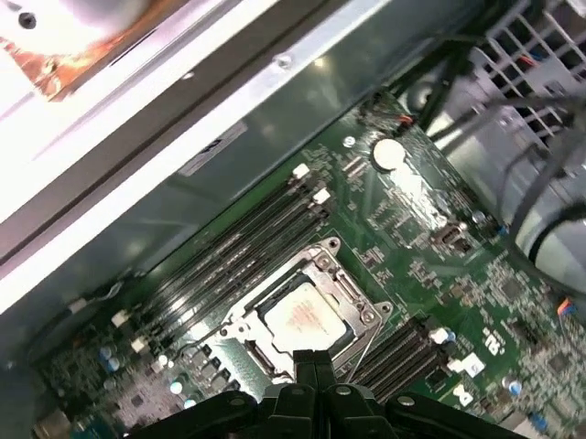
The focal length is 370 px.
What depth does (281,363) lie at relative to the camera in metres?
0.235

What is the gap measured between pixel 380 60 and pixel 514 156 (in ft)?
0.438

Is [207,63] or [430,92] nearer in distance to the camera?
[207,63]

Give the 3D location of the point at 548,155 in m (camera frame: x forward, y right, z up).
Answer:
(0.253, 0.181, 0.048)

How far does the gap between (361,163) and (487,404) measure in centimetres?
18.2

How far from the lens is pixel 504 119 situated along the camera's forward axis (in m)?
0.257

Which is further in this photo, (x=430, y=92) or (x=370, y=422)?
(x=430, y=92)

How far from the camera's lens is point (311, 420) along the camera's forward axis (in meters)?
0.093

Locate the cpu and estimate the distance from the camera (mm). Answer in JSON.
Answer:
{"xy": [302, 320], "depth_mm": 234}

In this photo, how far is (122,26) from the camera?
26.0 centimetres

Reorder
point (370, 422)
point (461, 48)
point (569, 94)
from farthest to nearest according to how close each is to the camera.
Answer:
point (461, 48)
point (569, 94)
point (370, 422)

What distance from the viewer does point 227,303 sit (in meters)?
0.242

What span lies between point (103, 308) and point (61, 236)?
17.1 centimetres

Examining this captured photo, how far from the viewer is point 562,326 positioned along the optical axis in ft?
0.789

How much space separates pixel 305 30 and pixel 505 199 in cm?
22.3

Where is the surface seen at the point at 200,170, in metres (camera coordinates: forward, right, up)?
(0.147, -0.037, 0.021)

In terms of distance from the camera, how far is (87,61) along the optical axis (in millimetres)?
262

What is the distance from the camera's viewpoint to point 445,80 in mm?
254
